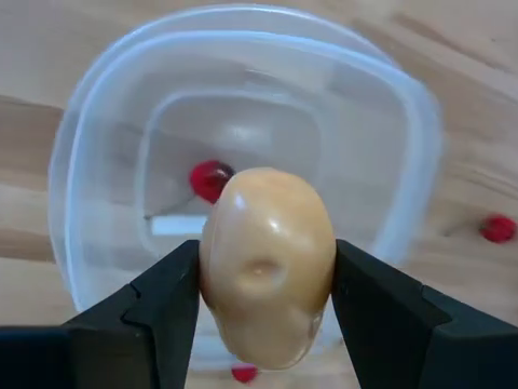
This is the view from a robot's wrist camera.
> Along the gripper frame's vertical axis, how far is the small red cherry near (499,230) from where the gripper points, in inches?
down 2.4 inches
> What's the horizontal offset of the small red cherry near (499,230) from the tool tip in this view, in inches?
right 7.6 inches
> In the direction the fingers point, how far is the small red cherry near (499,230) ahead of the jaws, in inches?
5.9 inches
